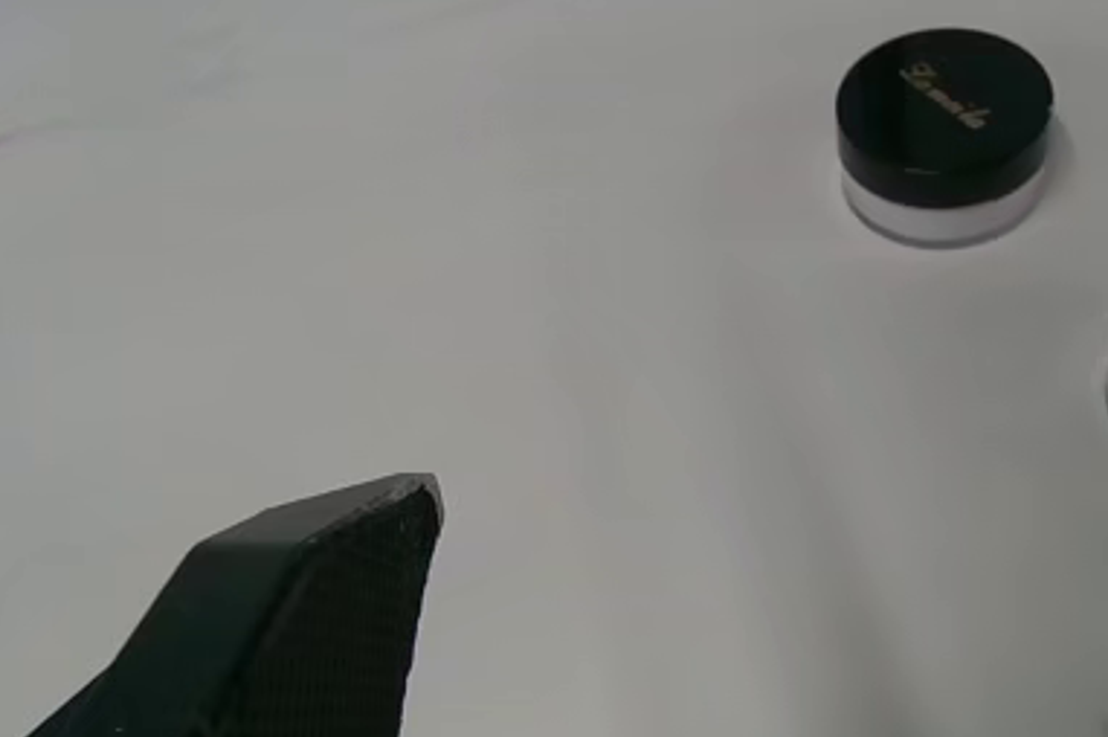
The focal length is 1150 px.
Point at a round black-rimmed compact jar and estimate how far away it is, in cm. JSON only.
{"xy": [947, 108], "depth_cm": 28.1}
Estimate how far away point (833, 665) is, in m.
0.232
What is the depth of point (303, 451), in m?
0.286
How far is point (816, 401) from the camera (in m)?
0.269
